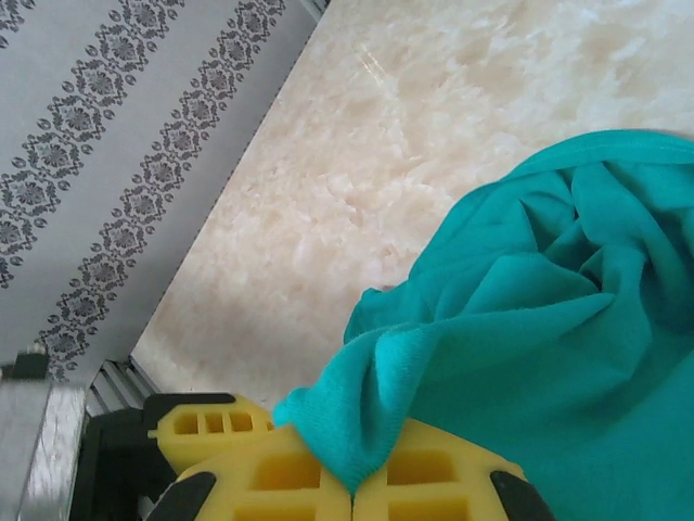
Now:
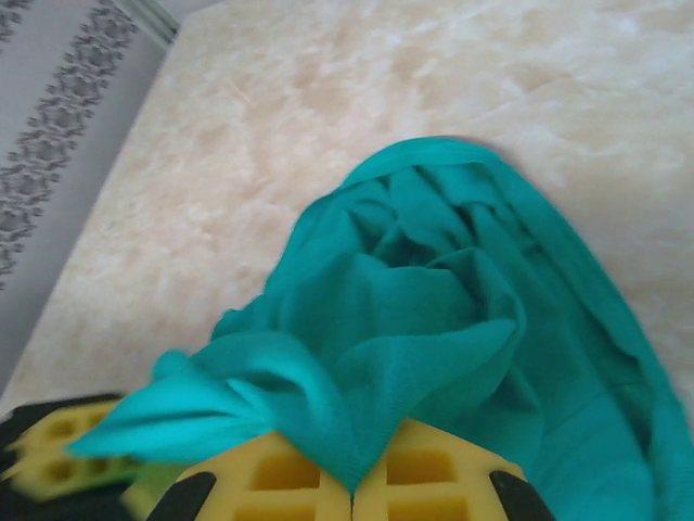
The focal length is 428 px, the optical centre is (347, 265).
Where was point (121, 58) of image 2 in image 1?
[275, 24]
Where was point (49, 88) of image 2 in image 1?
[212, 51]
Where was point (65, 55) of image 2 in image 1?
[228, 21]
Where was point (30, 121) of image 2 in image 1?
[193, 81]
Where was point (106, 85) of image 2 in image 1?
[259, 50]
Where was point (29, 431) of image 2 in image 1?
moved
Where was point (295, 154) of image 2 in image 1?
[455, 135]
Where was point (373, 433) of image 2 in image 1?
on the gripper
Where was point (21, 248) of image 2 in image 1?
[171, 198]
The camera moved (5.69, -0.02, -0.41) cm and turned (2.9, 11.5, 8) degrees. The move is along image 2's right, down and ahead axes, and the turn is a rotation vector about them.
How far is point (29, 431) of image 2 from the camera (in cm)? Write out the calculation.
Match in image 1: it moved, so can't triangulate
Depth ≈ 15.5 cm
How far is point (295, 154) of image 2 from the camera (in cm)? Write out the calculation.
Match in image 1: (455, 135)
Lens distortion: small
With the camera's turn undone = (455, 135) rotated by (-2.9, -11.5, -8) degrees = (350, 154)
Parallax in x = 350 − 295 = 55 px
Pixels from centre = 350 − 347 = 3 px
Depth = (focal length × move right − pixels from centre × move ahead) ÷ parallax = (428 × 5.69 − 3 × (-0.41)) ÷ 55 = (2435.32 − (-1.23)) ÷ 55 = 2436.55 ÷ 55 = 44.3 cm
